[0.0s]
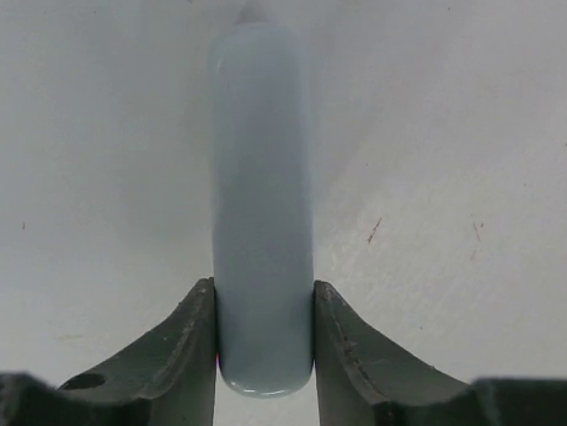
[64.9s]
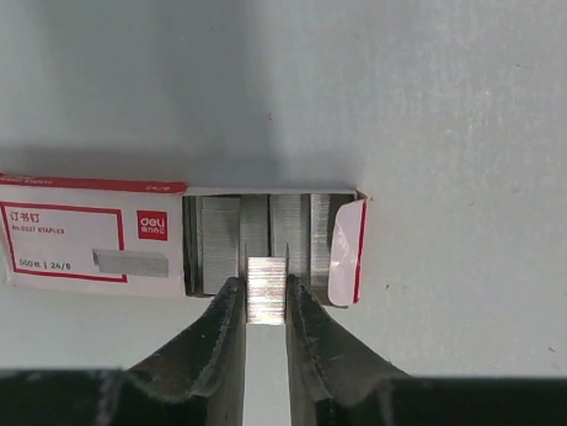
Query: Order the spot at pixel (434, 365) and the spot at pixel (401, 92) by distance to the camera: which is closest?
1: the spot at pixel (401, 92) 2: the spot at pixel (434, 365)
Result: 1
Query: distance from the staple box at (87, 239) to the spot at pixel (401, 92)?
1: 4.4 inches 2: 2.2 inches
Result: 1
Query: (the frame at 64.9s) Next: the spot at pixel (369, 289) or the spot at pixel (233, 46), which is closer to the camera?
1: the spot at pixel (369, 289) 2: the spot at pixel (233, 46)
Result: 2
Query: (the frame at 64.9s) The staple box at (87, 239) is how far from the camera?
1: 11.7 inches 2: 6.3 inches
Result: 2
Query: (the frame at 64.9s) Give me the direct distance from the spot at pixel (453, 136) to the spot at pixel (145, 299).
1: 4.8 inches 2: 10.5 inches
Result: 1
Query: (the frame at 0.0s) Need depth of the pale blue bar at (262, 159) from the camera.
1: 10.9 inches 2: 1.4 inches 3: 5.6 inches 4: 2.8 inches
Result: 3
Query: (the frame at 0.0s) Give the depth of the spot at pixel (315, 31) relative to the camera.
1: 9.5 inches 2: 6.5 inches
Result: 2
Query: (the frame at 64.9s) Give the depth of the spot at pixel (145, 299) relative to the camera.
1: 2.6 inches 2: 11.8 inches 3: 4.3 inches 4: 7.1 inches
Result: 4
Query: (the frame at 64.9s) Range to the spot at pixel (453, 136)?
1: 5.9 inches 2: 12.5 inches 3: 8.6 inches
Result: 1
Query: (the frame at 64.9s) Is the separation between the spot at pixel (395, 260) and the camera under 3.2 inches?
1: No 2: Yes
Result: 1
